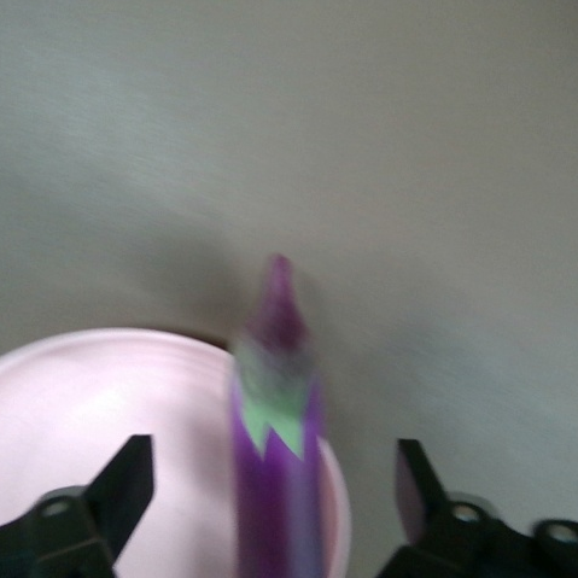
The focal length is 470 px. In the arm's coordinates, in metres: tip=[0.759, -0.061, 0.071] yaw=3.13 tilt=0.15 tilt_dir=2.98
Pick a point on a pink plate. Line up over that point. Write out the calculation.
Pink plate: at (36, 421)
Spot straight below the gripper: (273, 462)
Gap right in the picture ~ -0.104 m
Gap up in the picture ~ 0.001 m
Picture right, in the arm's axes = (cos(yaw), sin(yaw)) = (cos(3.13), sin(3.13)) = (-1.000, 0.012)
Picture up, in the arm's axes = (-sin(yaw), cos(yaw)) = (-0.012, -1.000)
Move = gap right * picture right + gap up * picture up = -0.104 * (-1.000, 0.012) + 0.001 * (-0.012, -1.000) = (0.104, -0.002) m
Goal = tip + move = (0.759, -0.061) + (0.104, -0.002) = (0.863, -0.063) m
Length of the move = sqrt(0.104**2 + (-0.002)**2) = 0.104 m
Lined up to begin with (within 0.02 m)? 0.104 >= 0.02, so no
